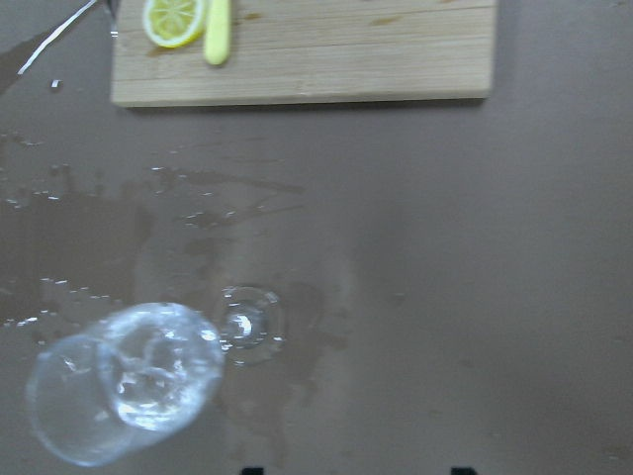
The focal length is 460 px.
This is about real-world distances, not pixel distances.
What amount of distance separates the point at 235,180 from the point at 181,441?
0.796ft

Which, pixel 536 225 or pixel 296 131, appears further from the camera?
pixel 296 131

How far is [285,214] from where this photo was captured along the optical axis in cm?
39.7

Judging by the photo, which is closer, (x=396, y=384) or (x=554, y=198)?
(x=554, y=198)

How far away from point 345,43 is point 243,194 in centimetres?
15.2

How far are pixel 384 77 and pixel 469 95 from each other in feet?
0.220

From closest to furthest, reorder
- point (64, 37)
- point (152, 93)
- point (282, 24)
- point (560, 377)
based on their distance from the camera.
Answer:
point (560, 377), point (282, 24), point (152, 93), point (64, 37)

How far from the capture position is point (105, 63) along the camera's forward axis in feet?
1.452

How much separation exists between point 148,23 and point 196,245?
0.201 meters

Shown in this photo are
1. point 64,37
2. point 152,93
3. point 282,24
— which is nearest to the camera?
point 282,24

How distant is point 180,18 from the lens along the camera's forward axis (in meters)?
0.395

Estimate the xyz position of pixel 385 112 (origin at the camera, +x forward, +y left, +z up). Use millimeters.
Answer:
(377, -56, 102)

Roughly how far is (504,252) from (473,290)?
3.8cm

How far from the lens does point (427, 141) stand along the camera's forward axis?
0.369 metres

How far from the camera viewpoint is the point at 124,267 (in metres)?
0.434

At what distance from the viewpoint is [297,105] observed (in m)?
0.396

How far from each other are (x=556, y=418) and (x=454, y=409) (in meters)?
0.074

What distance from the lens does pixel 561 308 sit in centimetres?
34.3

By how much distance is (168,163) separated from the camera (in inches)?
16.71

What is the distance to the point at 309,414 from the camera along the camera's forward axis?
1.274 ft

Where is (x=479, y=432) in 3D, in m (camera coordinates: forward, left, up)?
(0.356, -0.126, -0.153)

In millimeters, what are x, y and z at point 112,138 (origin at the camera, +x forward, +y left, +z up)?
(439, 197, 94)

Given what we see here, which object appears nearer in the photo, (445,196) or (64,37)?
(445,196)
